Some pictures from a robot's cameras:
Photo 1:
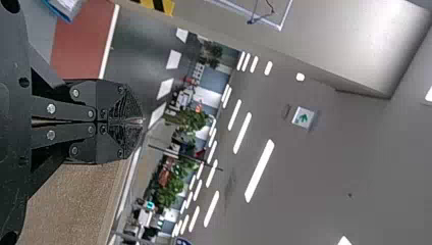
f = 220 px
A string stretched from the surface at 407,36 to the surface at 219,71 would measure 12.06 meters.
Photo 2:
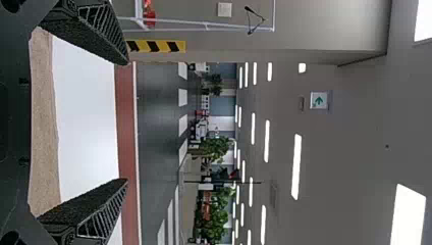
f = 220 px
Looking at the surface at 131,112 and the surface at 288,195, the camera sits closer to the surface at 131,112.
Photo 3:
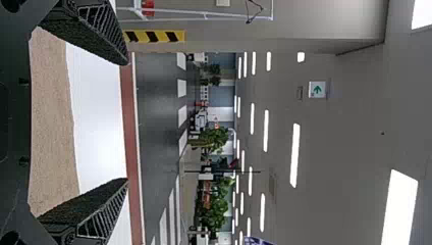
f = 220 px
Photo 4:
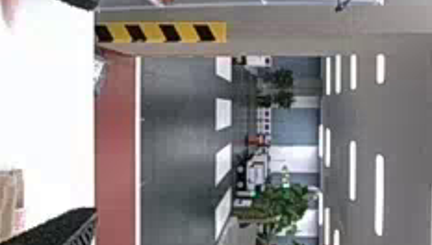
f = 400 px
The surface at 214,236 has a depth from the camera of 6.70 meters.
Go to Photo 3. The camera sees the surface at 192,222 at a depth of 9.68 meters.
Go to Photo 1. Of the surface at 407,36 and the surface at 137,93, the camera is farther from the surface at 137,93.
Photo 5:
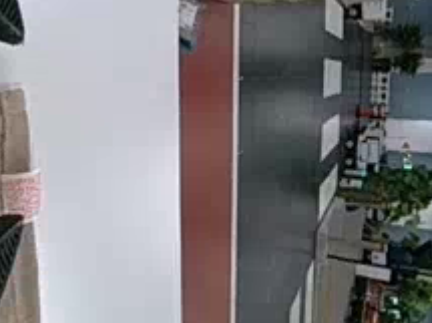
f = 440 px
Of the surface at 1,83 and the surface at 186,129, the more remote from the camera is the surface at 186,129.
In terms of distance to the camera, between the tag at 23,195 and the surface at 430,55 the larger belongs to the surface at 430,55.
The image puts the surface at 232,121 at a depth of 2.91 meters.
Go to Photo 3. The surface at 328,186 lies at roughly 3.08 meters from the camera.
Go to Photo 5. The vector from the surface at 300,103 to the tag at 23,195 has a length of 4.84 meters.
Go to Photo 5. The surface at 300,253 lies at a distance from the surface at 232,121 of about 3.05 meters.
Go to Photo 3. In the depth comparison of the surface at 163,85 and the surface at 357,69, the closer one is the surface at 357,69.
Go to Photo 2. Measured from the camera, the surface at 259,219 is 7.45 meters away.
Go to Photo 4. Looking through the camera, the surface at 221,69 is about 7.32 meters away.
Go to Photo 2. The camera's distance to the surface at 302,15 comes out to 2.01 meters.
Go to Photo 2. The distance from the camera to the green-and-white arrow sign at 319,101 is 3.03 meters.
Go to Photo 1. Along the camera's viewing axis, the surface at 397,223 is 1.44 meters out.
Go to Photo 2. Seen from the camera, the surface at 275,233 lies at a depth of 5.62 meters.
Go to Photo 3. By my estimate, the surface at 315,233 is 3.47 meters from the camera.
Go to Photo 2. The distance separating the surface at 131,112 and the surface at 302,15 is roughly 2.28 meters.
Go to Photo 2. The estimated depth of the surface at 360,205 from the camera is 2.39 meters.
